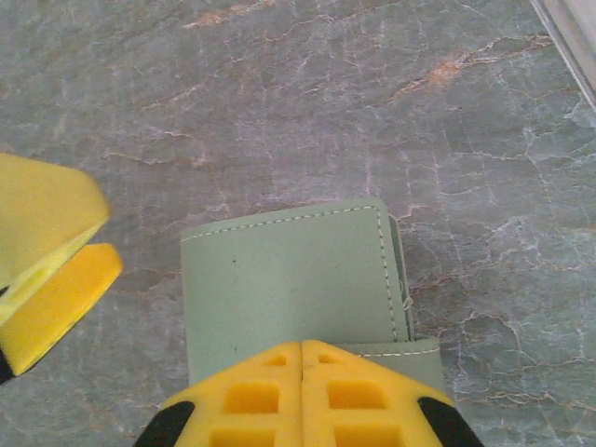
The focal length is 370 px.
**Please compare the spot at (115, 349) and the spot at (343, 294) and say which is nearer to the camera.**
spot at (343, 294)

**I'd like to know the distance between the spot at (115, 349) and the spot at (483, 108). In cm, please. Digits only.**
28.4

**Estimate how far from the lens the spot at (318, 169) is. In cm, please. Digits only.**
21.2

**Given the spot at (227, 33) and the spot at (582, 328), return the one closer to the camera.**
spot at (582, 328)

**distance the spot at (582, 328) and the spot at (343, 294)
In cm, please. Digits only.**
12.7

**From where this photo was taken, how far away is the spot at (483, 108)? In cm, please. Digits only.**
18.0

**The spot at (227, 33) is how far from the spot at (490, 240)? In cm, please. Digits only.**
21.0

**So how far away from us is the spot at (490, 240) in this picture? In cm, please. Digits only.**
17.4

